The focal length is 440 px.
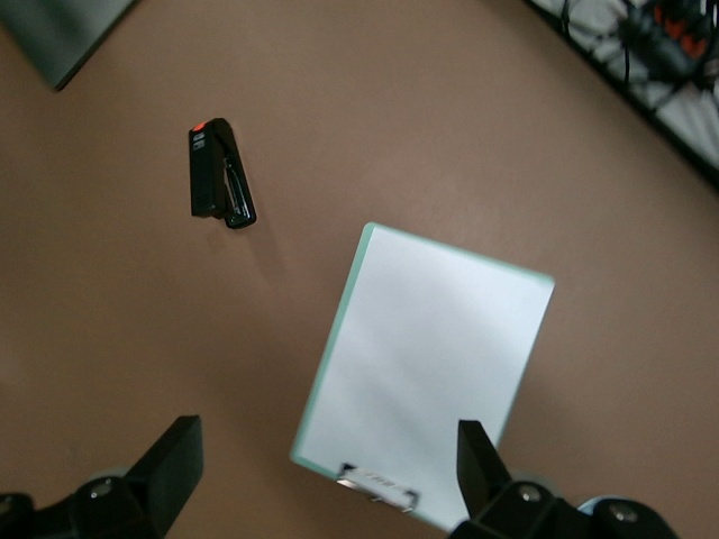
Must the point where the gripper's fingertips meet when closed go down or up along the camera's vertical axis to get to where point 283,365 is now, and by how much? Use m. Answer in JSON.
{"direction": "down", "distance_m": 0.058}

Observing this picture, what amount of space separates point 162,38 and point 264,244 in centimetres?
31.7

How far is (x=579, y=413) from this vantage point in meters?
0.467

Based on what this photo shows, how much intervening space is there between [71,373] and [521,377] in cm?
60.6

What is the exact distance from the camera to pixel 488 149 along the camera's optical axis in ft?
1.605

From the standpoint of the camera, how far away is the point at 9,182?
2.087 feet

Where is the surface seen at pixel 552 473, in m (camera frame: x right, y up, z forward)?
(0.208, -0.222, 0.473)

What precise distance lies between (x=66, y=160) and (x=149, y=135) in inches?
5.51

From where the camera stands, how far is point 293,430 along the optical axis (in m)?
0.539

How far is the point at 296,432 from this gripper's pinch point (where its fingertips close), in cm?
40.6

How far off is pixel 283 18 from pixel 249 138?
15.6 cm

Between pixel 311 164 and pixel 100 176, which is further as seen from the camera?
pixel 100 176

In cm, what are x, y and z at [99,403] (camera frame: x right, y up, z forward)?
(-36.7, -18.5, 60.2)

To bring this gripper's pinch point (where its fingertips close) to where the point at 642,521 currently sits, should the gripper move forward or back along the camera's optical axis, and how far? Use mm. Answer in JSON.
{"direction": "back", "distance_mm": 71}

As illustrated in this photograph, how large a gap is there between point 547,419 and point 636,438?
89 mm

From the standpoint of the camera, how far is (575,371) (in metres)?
0.468

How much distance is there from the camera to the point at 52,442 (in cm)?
61.9

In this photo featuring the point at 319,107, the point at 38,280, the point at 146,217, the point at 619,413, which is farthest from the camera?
the point at 38,280

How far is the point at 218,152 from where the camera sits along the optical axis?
50.8 cm

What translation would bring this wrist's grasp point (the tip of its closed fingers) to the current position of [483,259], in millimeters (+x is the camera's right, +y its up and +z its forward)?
(147, 73, 324)

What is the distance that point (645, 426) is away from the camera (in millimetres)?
453

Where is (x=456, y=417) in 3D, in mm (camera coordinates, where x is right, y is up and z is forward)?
(108, -166, 494)

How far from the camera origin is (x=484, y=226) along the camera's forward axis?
1.606 feet

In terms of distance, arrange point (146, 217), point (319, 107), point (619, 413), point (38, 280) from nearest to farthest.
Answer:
point (619, 413) < point (319, 107) < point (146, 217) < point (38, 280)

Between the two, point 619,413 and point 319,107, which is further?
point 319,107

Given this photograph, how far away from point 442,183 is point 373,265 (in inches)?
4.86

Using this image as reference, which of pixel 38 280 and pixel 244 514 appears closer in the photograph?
pixel 244 514
